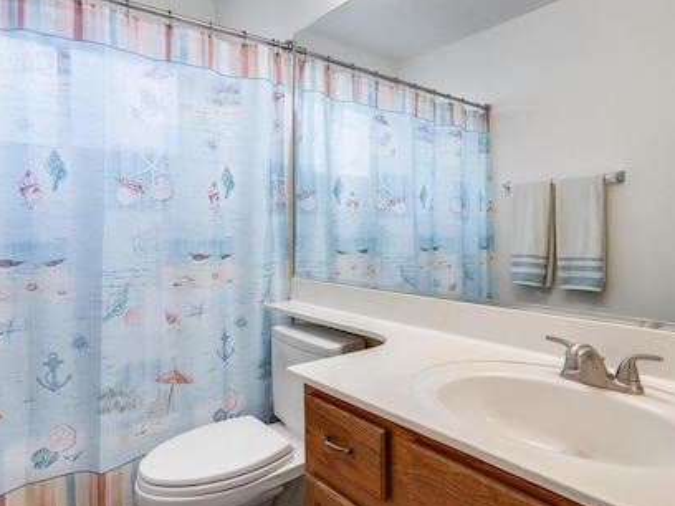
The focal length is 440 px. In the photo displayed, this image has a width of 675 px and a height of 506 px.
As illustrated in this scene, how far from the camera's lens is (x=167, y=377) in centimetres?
166

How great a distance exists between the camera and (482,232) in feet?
4.28

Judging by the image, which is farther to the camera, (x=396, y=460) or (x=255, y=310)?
(x=255, y=310)

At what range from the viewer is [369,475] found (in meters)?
0.87

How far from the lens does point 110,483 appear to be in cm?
157

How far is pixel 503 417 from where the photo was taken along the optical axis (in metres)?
0.99

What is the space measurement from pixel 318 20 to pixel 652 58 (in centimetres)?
129

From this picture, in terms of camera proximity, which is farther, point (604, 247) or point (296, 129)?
point (296, 129)

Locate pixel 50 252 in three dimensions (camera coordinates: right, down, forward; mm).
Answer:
(-941, -7, 1457)

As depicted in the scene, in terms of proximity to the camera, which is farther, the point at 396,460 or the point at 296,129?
the point at 296,129

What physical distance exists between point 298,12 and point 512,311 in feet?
5.27

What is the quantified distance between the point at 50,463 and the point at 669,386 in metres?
1.76

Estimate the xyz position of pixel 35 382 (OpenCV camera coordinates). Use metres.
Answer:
(-0.98, 0.42, 1.46)

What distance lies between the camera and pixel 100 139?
4.95 ft

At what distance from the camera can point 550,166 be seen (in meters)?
1.13

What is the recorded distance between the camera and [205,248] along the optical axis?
1718 mm

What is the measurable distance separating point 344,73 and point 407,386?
1.34 meters

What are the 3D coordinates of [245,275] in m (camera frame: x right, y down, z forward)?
(-0.38, 0.09, 1.82)

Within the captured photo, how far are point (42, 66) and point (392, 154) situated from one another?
4.03ft

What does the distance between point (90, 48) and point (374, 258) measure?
1.25 m

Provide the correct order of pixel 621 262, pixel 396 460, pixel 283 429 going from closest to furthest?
pixel 396 460, pixel 621 262, pixel 283 429

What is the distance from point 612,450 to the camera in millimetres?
850

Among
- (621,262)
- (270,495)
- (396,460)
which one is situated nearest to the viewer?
(396,460)
